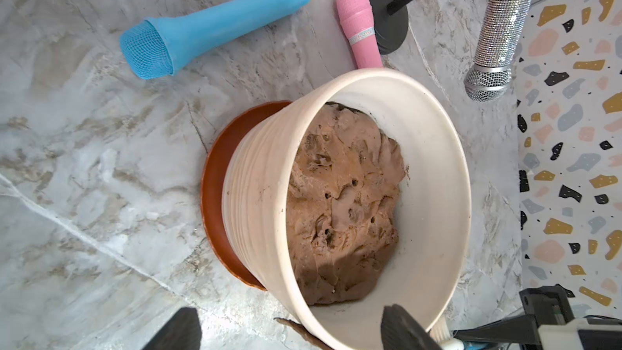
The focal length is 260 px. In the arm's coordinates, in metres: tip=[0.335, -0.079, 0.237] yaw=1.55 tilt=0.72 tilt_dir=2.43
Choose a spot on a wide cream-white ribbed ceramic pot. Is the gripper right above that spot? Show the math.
Wide cream-white ribbed ceramic pot: at (259, 191)
Spot straight below the gripper: (193, 232)
Offset right in the image ≈ 0.020 m
Offset up in the image ≈ 0.042 m
Image right, in the arm's axes = (cos(yaw), sin(yaw)) = (cos(1.55), sin(1.55)) = (0.021, 1.000)
Image up, in the arm's axes = (-sin(yaw), cos(yaw)) = (-1.000, 0.021)
Move = offset right × image right + offset up × image up = 0.020 × (0.021, 1.000) + 0.042 × (-1.000, 0.021) = (-0.042, 0.021) m
Target = tip + move = (0.335, -0.079) + (-0.042, 0.021) = (0.293, -0.058) m
Length of the move = √((-0.042)² + 0.021²) = 0.047 m
Lined up (within 0.02 m)? 0.047 ≥ 0.02, so no
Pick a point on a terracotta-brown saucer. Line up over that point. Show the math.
Terracotta-brown saucer: at (214, 195)
Spot straight below the gripper: (193, 232)
Offset right in the image ≈ 0.020 m
Offset up in the image ≈ 0.038 m
Image right, in the arm's axes = (cos(yaw), sin(yaw)) = (cos(1.55), sin(1.55)) = (0.021, 1.000)
Image up, in the arm's axes = (-sin(yaw), cos(yaw)) = (-1.000, 0.021)
Move = offset right × image right + offset up × image up = 0.020 × (0.021, 1.000) + 0.038 × (-1.000, 0.021) = (-0.038, 0.021) m
Target = tip + move = (0.335, -0.079) + (-0.038, 0.021) = (0.297, -0.058) m
Length of the move = √((-0.038)² + 0.021²) = 0.043 m
Lined up already (within 0.02 m)? 0.043 ≥ 0.02, so no
